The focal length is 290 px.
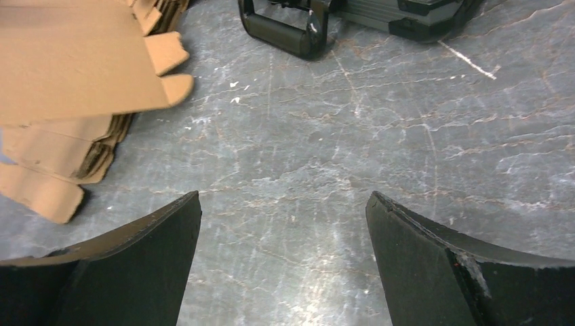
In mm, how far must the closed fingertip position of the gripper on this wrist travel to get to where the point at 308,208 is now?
101

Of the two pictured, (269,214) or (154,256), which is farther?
(269,214)

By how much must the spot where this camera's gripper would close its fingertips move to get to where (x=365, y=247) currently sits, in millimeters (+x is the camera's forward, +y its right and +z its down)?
(65, 60, 44)

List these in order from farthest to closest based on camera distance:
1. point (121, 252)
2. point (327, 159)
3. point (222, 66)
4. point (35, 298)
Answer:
point (222, 66) > point (327, 159) > point (121, 252) > point (35, 298)

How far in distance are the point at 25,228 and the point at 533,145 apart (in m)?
0.652

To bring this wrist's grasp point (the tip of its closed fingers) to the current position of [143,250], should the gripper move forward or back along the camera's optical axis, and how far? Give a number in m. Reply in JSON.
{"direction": "back", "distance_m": 0.061}

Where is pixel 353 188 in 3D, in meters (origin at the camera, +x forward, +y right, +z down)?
(0.234, 0.054, 0.020)

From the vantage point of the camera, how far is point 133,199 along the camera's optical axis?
360mm

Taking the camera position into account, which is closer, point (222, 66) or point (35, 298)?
point (35, 298)

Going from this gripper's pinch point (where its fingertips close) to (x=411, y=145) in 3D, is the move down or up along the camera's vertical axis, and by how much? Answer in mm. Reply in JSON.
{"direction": "up", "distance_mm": 31}

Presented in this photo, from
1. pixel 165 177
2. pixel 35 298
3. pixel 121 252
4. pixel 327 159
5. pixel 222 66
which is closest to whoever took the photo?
pixel 35 298

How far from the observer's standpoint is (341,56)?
0.286 metres

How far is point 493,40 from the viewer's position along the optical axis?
0.223m

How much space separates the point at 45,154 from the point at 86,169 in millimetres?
138

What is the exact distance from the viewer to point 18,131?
54.8 centimetres

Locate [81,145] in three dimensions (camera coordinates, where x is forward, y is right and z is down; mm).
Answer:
(407, -286, -26)

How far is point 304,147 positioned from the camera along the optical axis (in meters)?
0.270

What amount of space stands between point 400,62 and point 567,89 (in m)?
0.113

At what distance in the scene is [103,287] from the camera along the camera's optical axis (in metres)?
0.070

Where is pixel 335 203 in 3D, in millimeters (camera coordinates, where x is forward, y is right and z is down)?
(237, 40, 32)

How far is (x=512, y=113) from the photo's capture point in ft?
0.655

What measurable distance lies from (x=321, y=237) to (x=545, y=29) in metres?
0.222

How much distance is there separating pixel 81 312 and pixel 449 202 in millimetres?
208

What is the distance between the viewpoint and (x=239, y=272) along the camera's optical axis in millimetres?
257

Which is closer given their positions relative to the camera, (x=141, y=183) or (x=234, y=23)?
(x=141, y=183)

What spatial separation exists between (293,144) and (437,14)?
0.150 metres

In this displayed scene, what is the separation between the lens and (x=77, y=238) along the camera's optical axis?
38.9 cm
